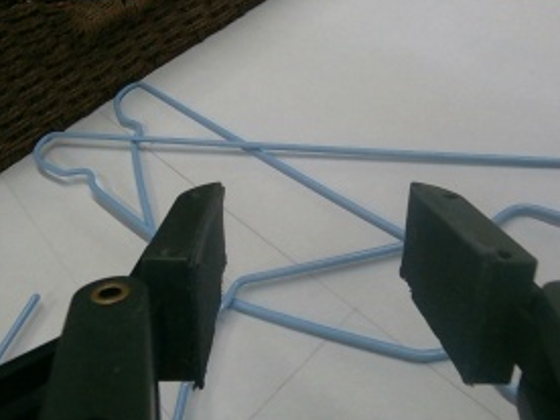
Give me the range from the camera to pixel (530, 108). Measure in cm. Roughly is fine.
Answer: Around 26 cm.
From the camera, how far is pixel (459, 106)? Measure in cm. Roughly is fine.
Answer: It's roughly 28 cm from the lens.
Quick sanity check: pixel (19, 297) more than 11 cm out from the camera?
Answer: yes
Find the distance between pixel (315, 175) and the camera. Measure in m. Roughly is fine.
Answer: Approximately 0.27 m.
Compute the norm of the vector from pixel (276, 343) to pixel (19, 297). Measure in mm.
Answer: Around 161 mm.
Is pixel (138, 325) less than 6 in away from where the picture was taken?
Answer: yes
